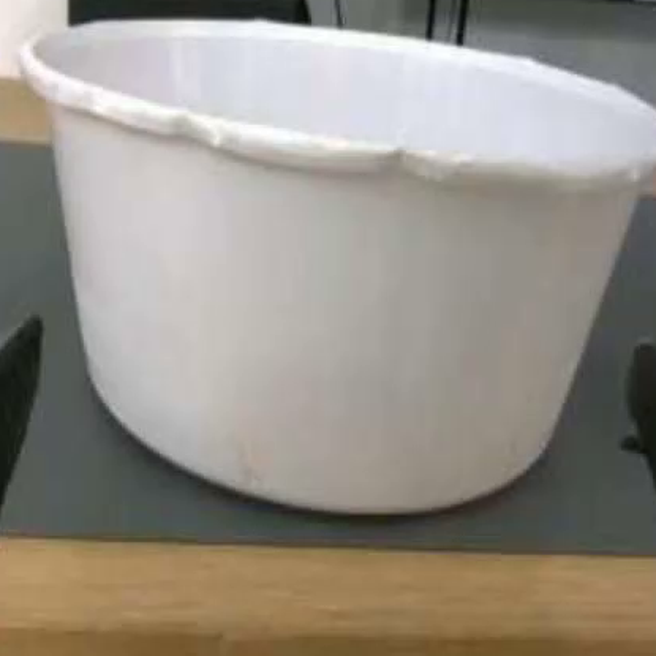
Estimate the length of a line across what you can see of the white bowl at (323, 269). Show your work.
Physical size: about 17.1 cm
Edge pixels: (67, 243), (600, 297)
Size in pixels = sqrt((600 - 67)^2 + (297 - 243)^2) = 536 px
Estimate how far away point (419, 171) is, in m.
0.186
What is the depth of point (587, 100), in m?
0.309
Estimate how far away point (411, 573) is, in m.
0.230
